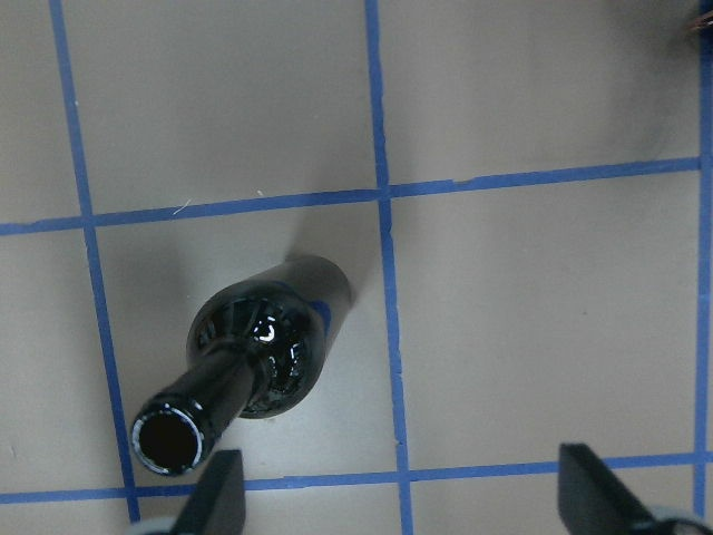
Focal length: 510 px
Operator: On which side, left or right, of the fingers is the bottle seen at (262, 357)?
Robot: left
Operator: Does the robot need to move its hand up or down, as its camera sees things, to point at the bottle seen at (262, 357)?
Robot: up
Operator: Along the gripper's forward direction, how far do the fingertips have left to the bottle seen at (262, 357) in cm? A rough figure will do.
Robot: 6
